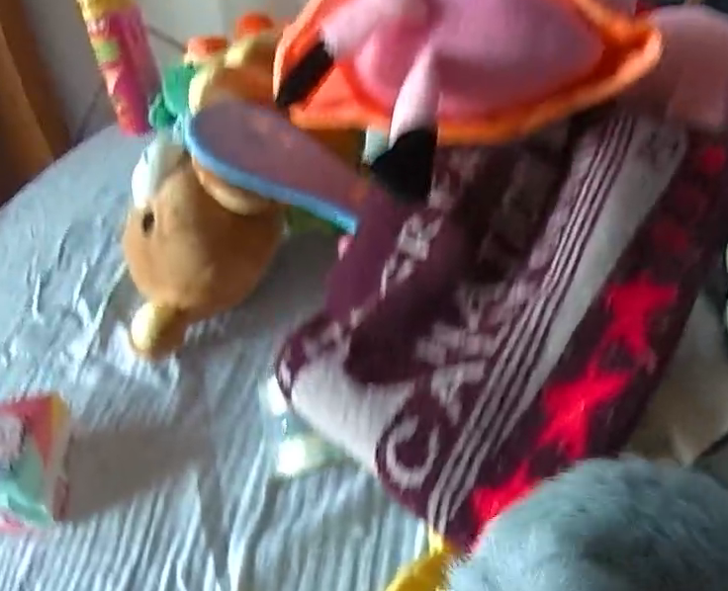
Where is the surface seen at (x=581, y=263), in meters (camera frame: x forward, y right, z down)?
(0.190, 0.069, -0.012)

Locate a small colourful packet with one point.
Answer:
(3, 460)

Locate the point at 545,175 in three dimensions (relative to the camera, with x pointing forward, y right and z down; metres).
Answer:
(0.234, 0.069, -0.050)

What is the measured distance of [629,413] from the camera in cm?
16.5

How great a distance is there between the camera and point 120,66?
65.1cm

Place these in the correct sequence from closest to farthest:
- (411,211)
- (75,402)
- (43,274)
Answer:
1. (411,211)
2. (75,402)
3. (43,274)

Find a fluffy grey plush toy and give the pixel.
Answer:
[626, 558]

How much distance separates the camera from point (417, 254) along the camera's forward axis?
0.23 meters

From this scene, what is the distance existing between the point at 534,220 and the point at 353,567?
165mm

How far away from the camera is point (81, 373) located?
0.39 meters

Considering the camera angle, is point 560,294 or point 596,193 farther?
point 596,193

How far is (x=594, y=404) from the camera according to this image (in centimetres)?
16.6

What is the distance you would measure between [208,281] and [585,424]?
9.58 inches

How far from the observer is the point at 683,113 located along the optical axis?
0.839ft

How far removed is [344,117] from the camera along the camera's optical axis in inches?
8.41

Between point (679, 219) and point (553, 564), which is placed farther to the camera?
point (679, 219)

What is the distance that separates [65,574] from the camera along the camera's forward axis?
10.86 inches

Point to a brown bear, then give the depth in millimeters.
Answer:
(201, 251), 339 millimeters

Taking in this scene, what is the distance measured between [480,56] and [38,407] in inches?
11.42

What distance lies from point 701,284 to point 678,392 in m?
0.04
